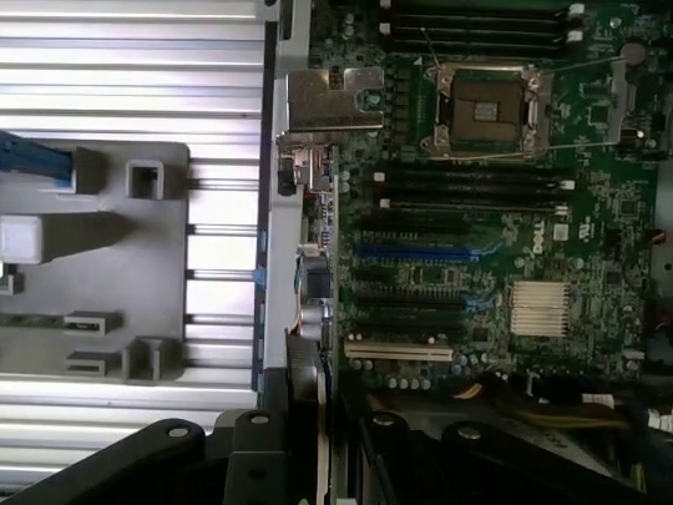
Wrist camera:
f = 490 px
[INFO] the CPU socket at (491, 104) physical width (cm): 8
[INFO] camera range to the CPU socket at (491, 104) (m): 0.39
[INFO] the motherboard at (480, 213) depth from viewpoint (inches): 16
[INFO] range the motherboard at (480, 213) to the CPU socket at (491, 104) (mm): 88
